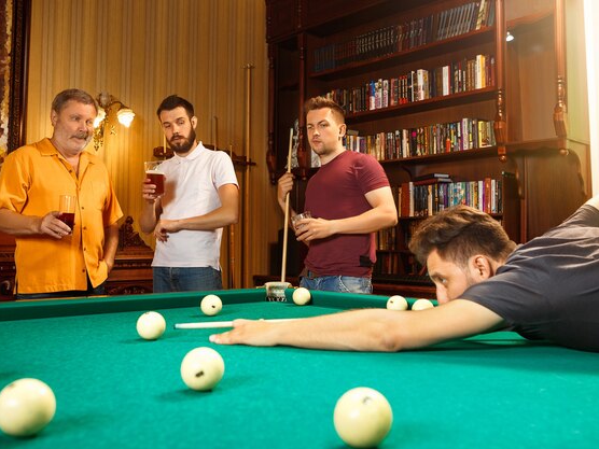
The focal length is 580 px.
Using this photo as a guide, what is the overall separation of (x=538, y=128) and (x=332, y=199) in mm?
1973

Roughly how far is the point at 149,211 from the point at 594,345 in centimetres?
244

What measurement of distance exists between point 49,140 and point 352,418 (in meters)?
2.63

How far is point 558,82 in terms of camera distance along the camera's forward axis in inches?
142

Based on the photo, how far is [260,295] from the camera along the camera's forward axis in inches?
99.2

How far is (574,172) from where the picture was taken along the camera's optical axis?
3.82m

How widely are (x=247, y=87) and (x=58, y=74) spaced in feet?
5.68

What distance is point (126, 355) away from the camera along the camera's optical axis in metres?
1.34

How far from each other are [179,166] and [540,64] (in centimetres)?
264

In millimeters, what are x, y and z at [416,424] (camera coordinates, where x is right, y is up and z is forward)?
(168, -288, 832)

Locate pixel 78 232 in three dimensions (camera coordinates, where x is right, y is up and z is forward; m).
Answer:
(-1.09, -0.04, 2.84)

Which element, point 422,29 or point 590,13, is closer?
point 590,13

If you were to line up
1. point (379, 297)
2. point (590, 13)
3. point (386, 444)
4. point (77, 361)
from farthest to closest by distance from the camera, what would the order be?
1. point (590, 13)
2. point (379, 297)
3. point (77, 361)
4. point (386, 444)

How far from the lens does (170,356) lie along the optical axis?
4.41 feet

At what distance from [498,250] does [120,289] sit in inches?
120

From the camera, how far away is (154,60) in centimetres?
490

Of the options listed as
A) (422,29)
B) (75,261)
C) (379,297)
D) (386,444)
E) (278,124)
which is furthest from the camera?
(278,124)

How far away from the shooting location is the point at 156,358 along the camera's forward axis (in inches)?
52.2

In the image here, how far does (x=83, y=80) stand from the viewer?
14.6 feet

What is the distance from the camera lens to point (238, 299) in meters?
2.43

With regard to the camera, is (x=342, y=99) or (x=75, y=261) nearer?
(x=75, y=261)

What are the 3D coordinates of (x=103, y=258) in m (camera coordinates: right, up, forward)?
(-1.01, -0.18, 2.99)

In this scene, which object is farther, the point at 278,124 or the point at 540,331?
the point at 278,124
